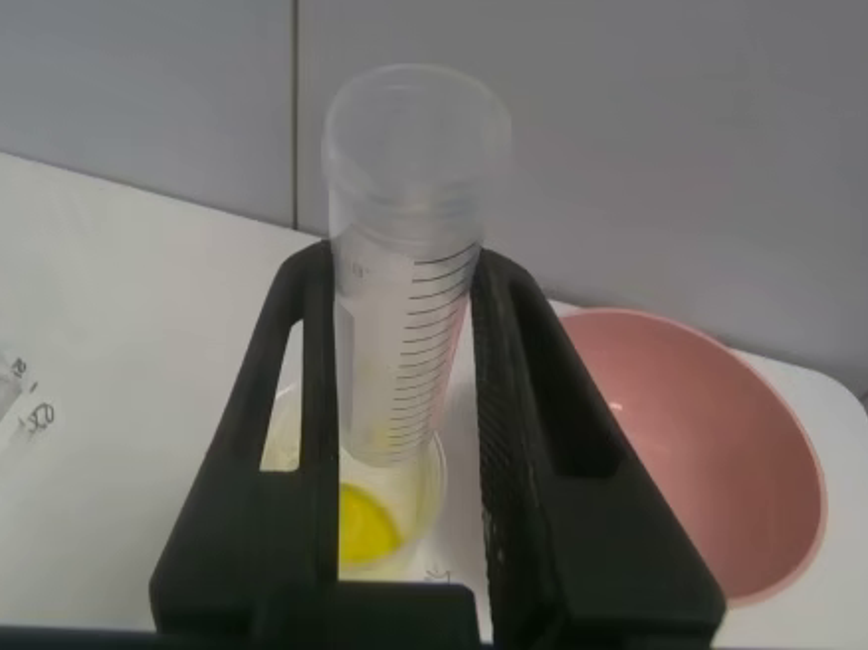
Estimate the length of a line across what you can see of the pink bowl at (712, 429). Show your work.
Physical size ≈ 13.5 cm
Edge pixels: (639, 313), (800, 570)
Apparent size = √((800 − 639)² + (570 − 313)²) = 303 px
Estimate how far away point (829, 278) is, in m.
0.369
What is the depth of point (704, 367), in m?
0.336
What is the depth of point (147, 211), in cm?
47.3
